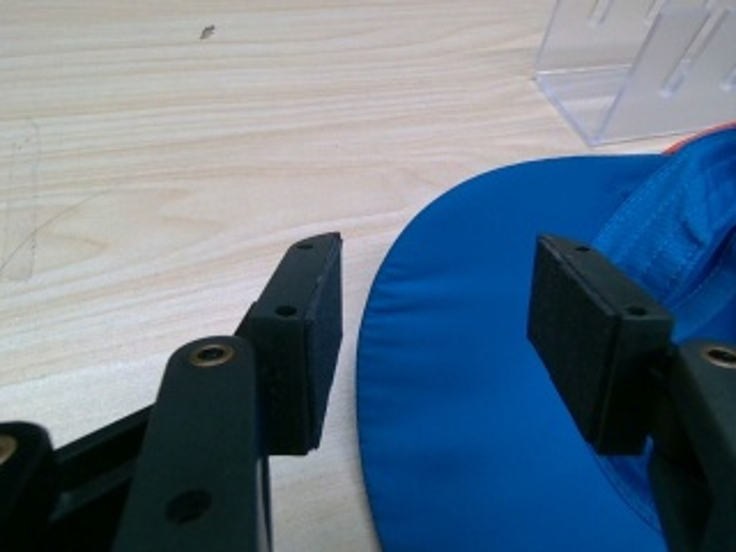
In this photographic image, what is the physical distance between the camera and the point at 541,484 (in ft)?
0.47

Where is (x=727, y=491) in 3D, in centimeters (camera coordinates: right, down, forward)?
(3.9, 2.4, 5.1)

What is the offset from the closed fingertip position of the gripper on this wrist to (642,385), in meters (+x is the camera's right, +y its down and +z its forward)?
(0.025, 0.015, -0.035)

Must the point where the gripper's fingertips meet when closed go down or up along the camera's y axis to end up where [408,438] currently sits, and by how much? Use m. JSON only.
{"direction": "down", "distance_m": 0.046}

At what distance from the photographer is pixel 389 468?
14.3 centimetres

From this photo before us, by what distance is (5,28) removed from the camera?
26.6 cm

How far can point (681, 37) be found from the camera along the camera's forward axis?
0.20 metres

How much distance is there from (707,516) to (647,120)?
0.753 feet

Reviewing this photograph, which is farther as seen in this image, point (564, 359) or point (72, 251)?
point (72, 251)

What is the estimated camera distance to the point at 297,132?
23.5 cm

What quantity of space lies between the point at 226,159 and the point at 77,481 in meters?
0.17

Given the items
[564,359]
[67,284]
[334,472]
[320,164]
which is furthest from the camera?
[320,164]

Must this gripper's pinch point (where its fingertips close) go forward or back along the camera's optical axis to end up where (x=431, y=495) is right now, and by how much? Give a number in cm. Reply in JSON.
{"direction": "forward", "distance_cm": 2.9}

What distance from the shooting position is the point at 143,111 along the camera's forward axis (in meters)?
0.23

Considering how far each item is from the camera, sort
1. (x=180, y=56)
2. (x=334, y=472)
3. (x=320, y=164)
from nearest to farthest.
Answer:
1. (x=334, y=472)
2. (x=320, y=164)
3. (x=180, y=56)

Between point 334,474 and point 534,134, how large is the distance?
7.51 inches

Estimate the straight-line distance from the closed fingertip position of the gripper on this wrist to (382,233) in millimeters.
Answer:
94

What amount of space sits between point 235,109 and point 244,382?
0.20m

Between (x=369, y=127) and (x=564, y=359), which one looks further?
(x=369, y=127)

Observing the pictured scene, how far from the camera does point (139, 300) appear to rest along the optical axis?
0.578ft

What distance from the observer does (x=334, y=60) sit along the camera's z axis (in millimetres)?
273

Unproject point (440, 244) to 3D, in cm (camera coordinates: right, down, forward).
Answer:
(2.3, -1.0, 15.4)

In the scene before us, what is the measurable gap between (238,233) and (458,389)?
10.3 cm

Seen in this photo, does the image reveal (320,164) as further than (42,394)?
Yes

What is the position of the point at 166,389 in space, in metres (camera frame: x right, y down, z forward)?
(-0.027, 0.015, 0.068)

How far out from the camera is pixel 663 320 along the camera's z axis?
0.239 feet

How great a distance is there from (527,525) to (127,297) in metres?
0.15
